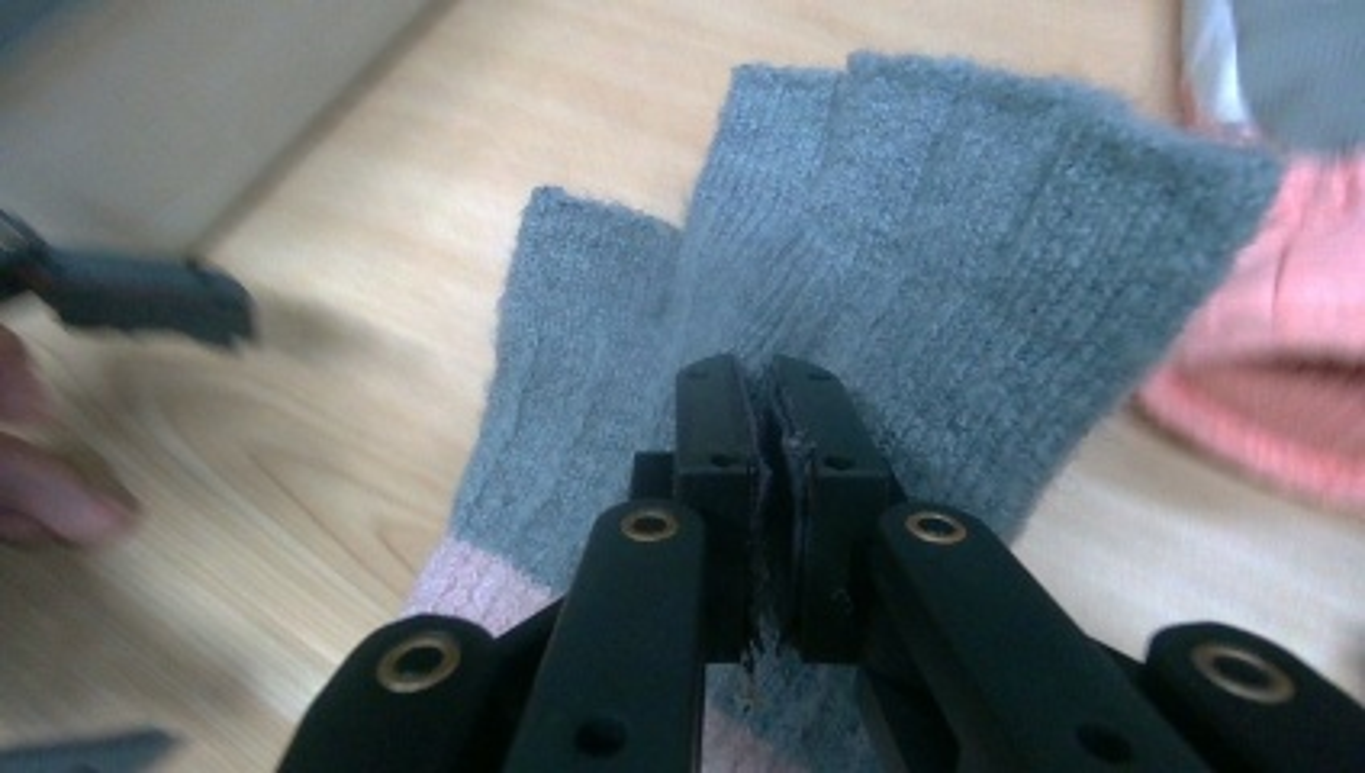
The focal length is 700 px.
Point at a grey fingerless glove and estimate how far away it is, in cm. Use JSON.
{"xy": [903, 227], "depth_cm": 12.5}
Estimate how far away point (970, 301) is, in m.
0.109
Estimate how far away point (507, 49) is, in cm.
26.5
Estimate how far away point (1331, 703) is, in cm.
5.2
